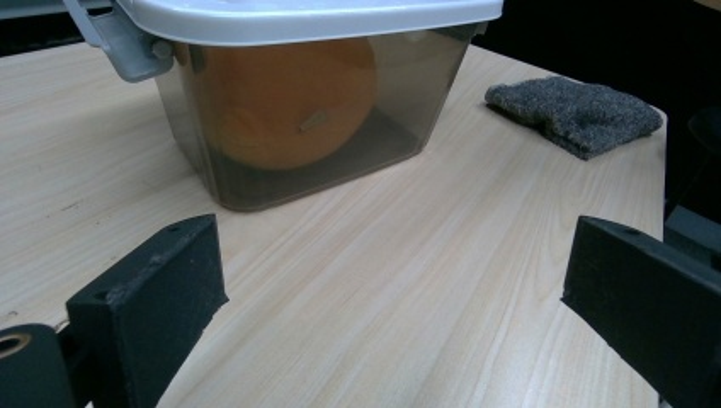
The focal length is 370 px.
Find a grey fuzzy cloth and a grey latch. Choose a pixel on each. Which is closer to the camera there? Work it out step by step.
Grey fuzzy cloth: pixel (587, 116), depth ≈ 40.3 cm
Grey latch: pixel (138, 53), depth ≈ 17.8 cm
Depths: 17.8 < 40.3
Closer: grey latch
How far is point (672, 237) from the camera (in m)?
1.25
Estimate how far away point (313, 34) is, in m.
0.18
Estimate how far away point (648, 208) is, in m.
0.32
